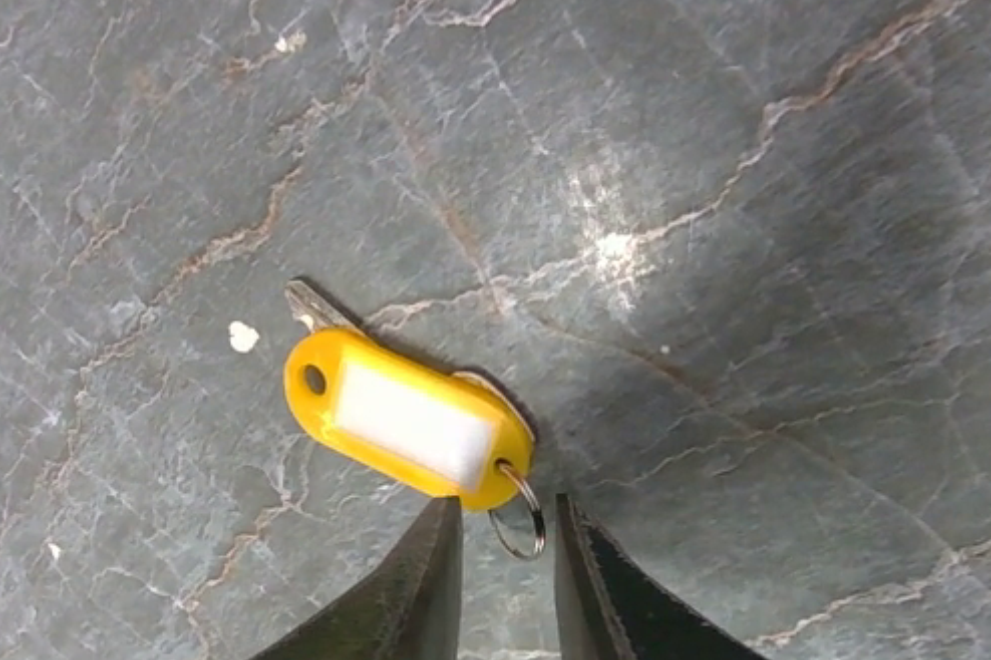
real length of the yellow-orange oblong plastic-tagged key located at (402, 416) - 49 millimeters.
the yellow-orange oblong plastic-tagged key located at (402, 416) camera range - 151 millimeters.
